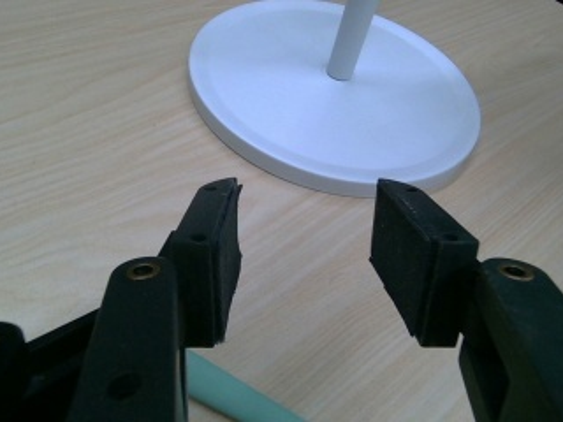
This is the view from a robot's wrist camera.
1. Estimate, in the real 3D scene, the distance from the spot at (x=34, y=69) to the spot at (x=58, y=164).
Roughly 86 mm.
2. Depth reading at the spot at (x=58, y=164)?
Roughly 200 mm.
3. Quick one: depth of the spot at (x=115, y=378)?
Roughly 51 mm.
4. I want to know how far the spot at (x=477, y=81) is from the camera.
Roughly 320 mm.
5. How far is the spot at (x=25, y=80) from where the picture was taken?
Roughly 234 mm.
